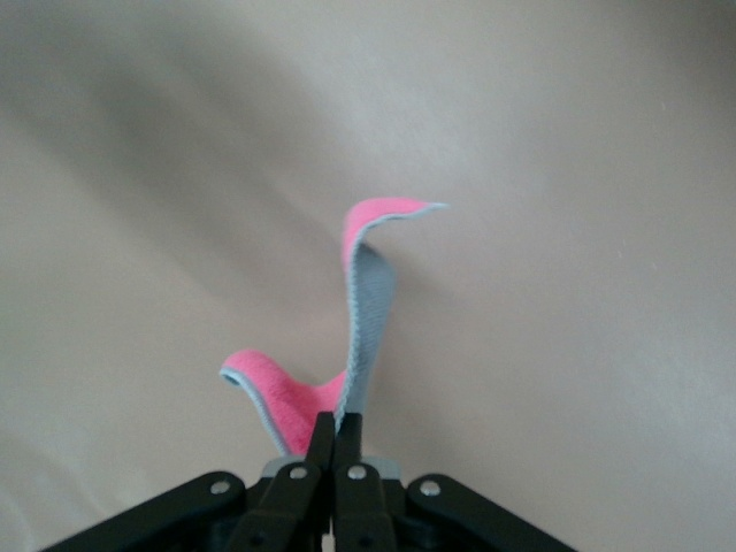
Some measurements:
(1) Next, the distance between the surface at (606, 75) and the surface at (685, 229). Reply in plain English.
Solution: Approximately 182mm.
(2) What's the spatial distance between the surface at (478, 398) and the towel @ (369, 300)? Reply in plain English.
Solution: About 349mm apart.
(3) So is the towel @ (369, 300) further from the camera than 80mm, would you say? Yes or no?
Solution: yes
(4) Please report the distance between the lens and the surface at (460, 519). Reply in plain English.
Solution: The surface at (460, 519) sits about 97mm away.
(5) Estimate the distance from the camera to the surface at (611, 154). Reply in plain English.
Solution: It's 465mm away.
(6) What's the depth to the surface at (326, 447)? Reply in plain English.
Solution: Close to 133mm.
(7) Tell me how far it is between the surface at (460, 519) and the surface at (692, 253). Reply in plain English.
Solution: 496mm
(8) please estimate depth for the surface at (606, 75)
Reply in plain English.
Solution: 459mm from the camera.
